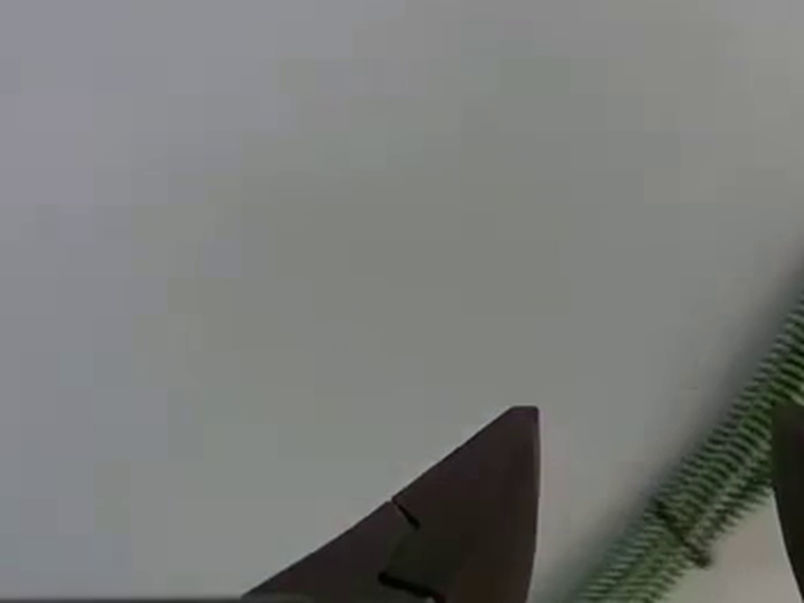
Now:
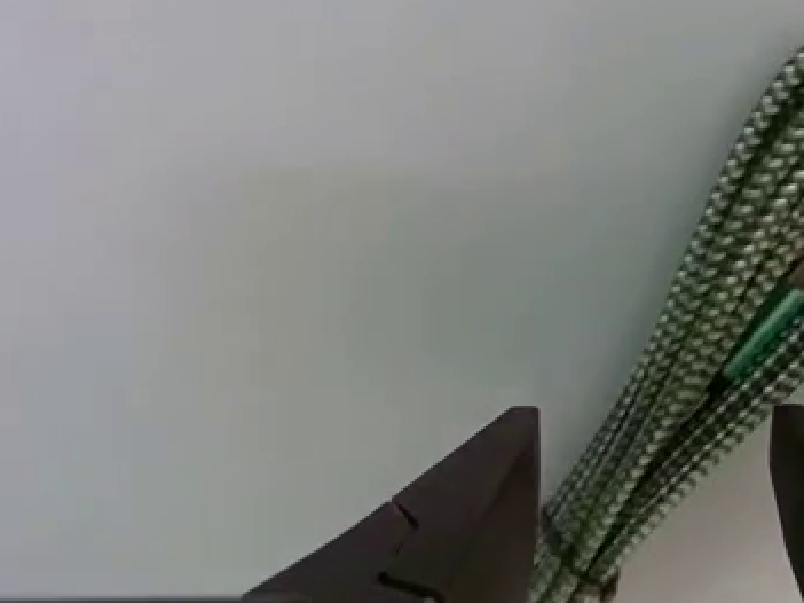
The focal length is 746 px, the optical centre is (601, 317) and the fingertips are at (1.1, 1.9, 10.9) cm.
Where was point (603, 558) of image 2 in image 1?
[709, 534]
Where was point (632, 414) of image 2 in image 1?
[741, 430]
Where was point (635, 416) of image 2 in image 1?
[744, 431]
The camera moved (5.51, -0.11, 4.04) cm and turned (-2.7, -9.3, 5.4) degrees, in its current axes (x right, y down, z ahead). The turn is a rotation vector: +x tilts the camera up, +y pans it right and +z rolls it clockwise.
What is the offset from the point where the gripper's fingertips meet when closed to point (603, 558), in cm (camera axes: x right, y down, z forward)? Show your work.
Match in image 1: (709, 534)
Lens distortion: small
Corrected for the turn = (709, 534) rotated by (2.7, 9.3, -5.4) degrees = (854, 487)
Parallax in x = 854 - 603 = 251 px
Pixels from centre = 854 - 601 = 253 px
Depth = (focal length · move right - pixels from centre · move ahead) / parallax = (746 · 5.51 - 253 · 4.04) / 251 = (4110.46 - 1022.12) / 251 = 3088.34 / 251 = 12.3 cm
Right of the camera = (x - centre x) · depth / focal length = (603 - 601) · 12.3 / 746 = 0.0 cm
Down from the camera = (y - centre y) · depth / focal length = (558 - 317) · 12.3 / 746 = 4.0 cm
From the fingertips = (right, down, depth) - fingertips = (0.0, 4.0, 12.3) - (1.1, 1.9, 10.9) = (-1.1, 2.1, 1.4) cm
Is that point where the fingertips would close? no
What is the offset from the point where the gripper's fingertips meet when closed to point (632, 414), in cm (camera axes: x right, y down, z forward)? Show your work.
Match in image 1: (741, 430)
Lens distortion: small
Corrected for the turn = (741, 430) rotated by (2.7, 9.3, -5.4) degrees = (879, 379)
Parallax in x = 879 - 632 = 247 px
Pixels from centre = 879 - 601 = 278 px
Depth = (focal length · move right - pixels from centre · move ahead) / parallax = (746 · 5.51 - 278 · 4.04) / 247 = (4110.46 - 1123.12) / 247 = 2987.34 / 247 = 12.1 cm
Right of the camera = (x - centre x) · depth / focal length = (632 - 601) · 12.1 / 746 = 0.5 cm
Down from the camera = (y - centre y) · depth / focal length = (414 - 317) · 12.1 / 746 = 1.6 cm
From the fingertips = (right, down, depth) - fingertips = (0.5, 1.6, 12.1) - (1.1, 1.9, 10.9) = (-0.6, -0.3, 1.2) cm
Is that point where the fingertips would close? maybe
